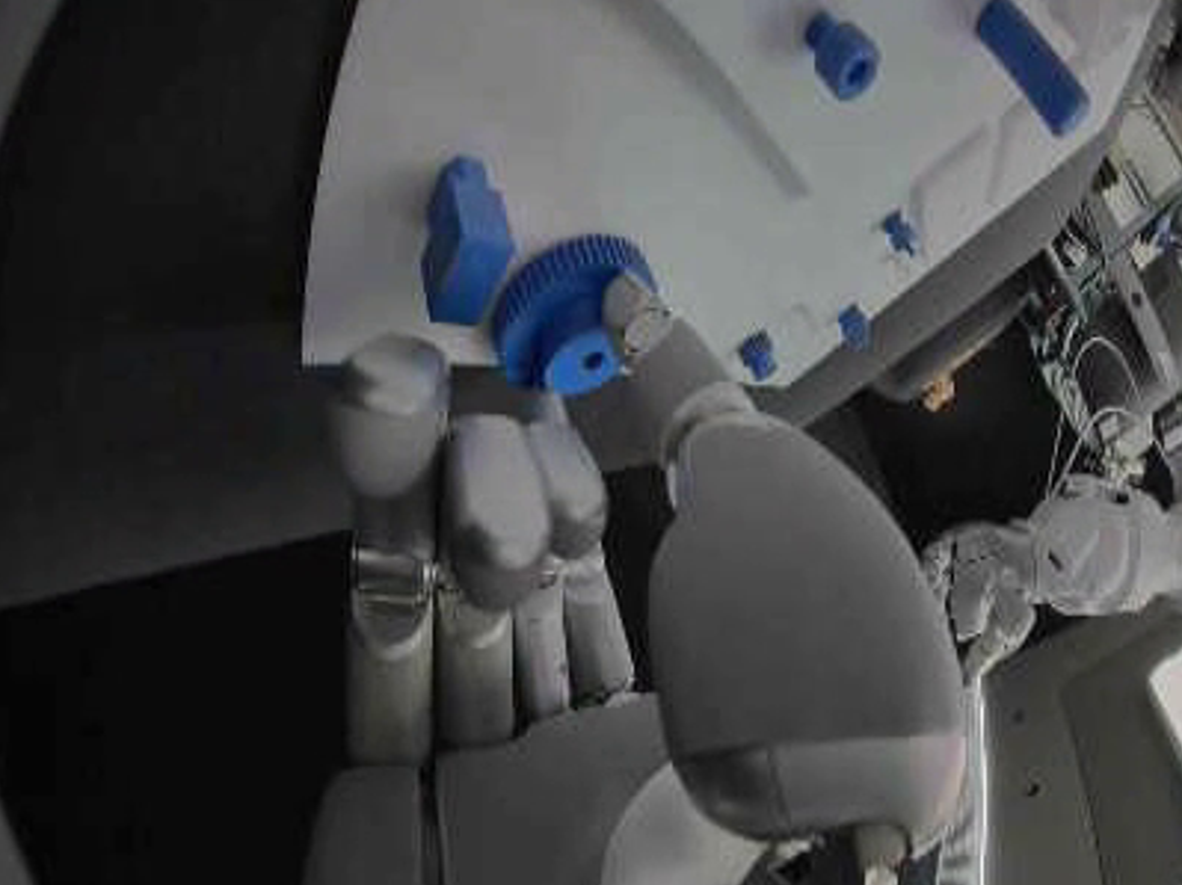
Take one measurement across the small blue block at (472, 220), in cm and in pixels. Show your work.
True size ≈ 3.1 cm
Edges: (461, 323), (479, 162)
Size in the image = √((479 − 461)² + (323 − 162)²) = 162 px
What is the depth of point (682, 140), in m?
0.097
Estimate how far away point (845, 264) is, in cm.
20.6
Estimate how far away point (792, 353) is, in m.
0.310
